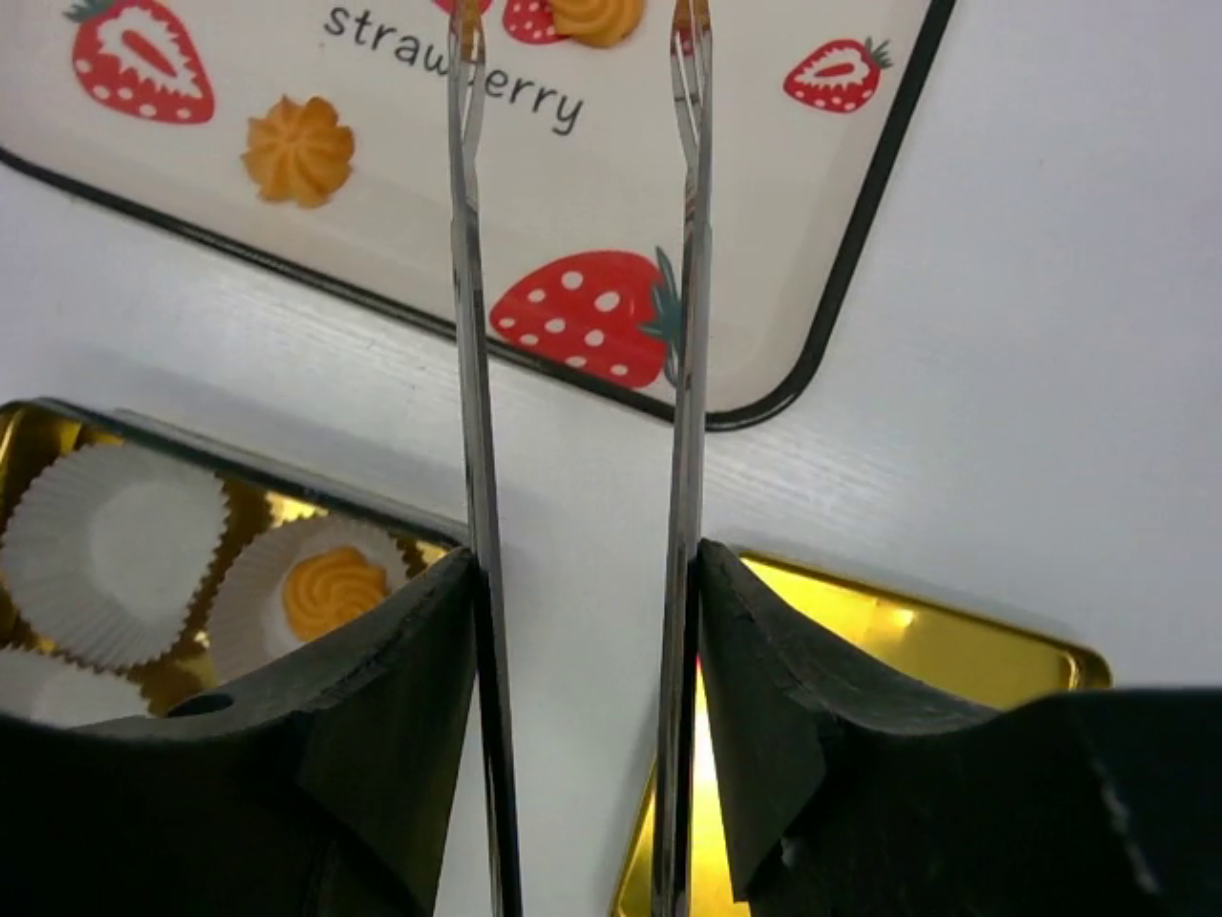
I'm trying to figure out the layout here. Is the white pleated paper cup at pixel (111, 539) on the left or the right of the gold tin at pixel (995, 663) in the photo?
left

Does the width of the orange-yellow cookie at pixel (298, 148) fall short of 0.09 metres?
yes

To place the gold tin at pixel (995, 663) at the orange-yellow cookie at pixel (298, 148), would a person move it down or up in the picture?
up

